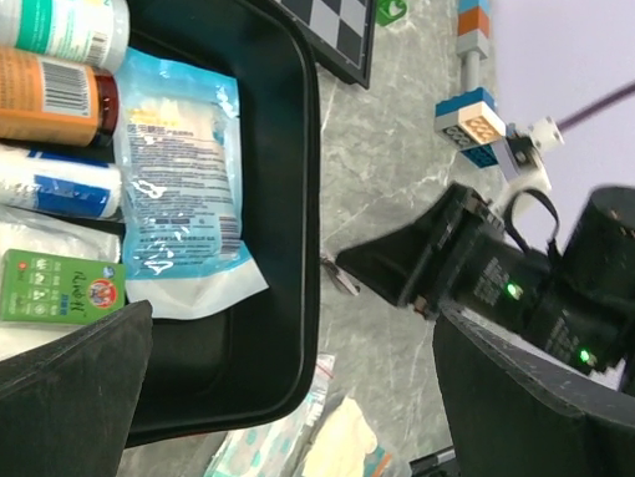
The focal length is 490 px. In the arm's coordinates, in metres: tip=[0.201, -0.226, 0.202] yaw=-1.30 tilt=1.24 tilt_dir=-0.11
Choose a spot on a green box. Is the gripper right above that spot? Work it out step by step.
Green box: at (47, 289)
Where the gripper would land: (69, 327)
Error right in the image ≈ -0.020 m
Error up in the image ≈ 0.017 m
Image right, in the arm's axes = (cos(yaw), sin(yaw)) = (cos(-1.30), sin(-1.30)) = (0.267, -0.964)
Image up, in the arm's axes = (-sin(yaw), cos(yaw)) = (0.964, 0.267)
Move = error right × image right + error up × image up = -0.020 × (0.267, -0.964) + 0.017 × (0.964, 0.267) = (0.011, 0.024) m
Target = tip + move = (0.201, -0.226) + (0.011, 0.024) = (0.212, -0.202) m
Length of the move = √(0.011² + 0.024²) = 0.026 m
Lined up (within 0.02 m)? 0.026 ≥ 0.02, so no
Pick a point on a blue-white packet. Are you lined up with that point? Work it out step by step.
Blue-white packet: at (189, 262)
Where the gripper would land: (69, 327)
Error right in the image ≈ 0.065 m
Error up in the image ≈ 0.044 m
Image right, in the arm's axes = (cos(yaw), sin(yaw)) = (cos(-1.30), sin(-1.30)) = (0.267, -0.964)
Image up, in the arm's axes = (-sin(yaw), cos(yaw)) = (0.964, 0.267)
Move = error right × image right + error up × image up = 0.065 × (0.267, -0.964) + 0.044 × (0.964, 0.267) = (0.060, -0.051) m
Target = tip + move = (0.201, -0.226) + (0.060, -0.051) = (0.261, -0.277) m
Length of the move = √(0.060² + (-0.051)²) = 0.079 m
Lined up (within 0.02 m)? 0.079 ≥ 0.02, so no
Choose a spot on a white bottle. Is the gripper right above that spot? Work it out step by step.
White bottle: at (6, 3)
Where the gripper would land: (69, 327)
Error right in the image ≈ -0.056 m
Error up in the image ≈ 0.148 m
Image right, in the arm's axes = (cos(yaw), sin(yaw)) = (cos(-1.30), sin(-1.30)) = (0.267, -0.964)
Image up, in the arm's axes = (-sin(yaw), cos(yaw)) = (0.964, 0.267)
Move = error right × image right + error up × image up = -0.056 × (0.267, -0.964) + 0.148 × (0.964, 0.267) = (0.128, 0.093) m
Target = tip + move = (0.201, -0.226) + (0.128, 0.093) = (0.329, -0.133) m
Length of the move = √(0.128² + 0.093²) = 0.158 m
Lined up (within 0.02 m)? 0.158 ≥ 0.02, so no
